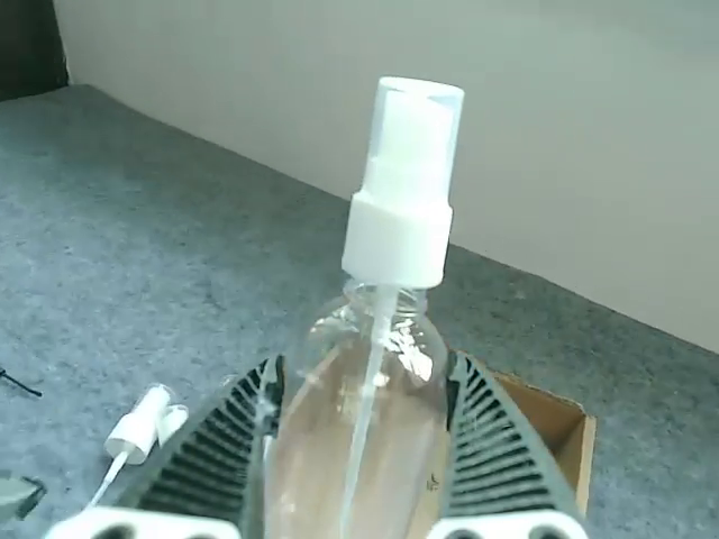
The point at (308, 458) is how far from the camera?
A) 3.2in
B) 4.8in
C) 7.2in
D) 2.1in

B)

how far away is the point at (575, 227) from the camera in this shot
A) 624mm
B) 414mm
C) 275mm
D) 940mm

B)

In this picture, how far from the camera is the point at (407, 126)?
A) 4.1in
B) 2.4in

A)

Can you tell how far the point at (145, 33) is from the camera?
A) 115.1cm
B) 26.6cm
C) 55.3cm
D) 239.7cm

C)

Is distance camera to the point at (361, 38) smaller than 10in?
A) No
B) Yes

A)

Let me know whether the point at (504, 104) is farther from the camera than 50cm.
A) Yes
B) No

B)

